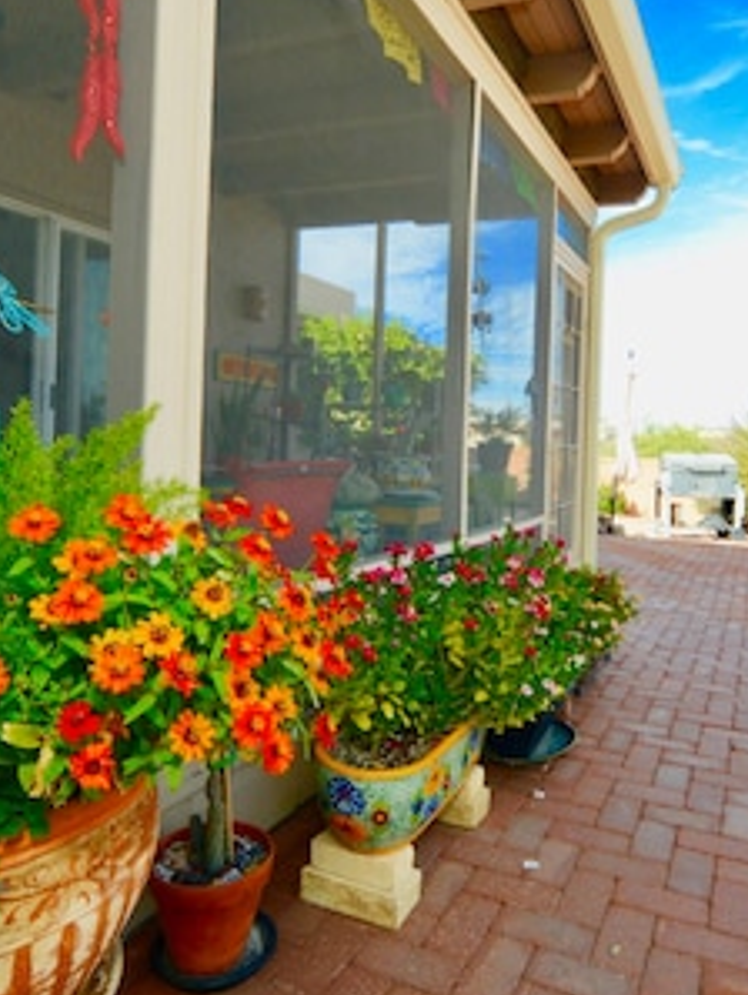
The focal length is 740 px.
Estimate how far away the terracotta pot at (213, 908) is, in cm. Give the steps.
Edges: (185, 828), (185, 985)
Actual size ~ 30.9 cm
Apparent size = 985 - 828 = 157 px
Depth = focal length * actual size / apparent size = 740 * 30.9 / 157 = 145.6 cm
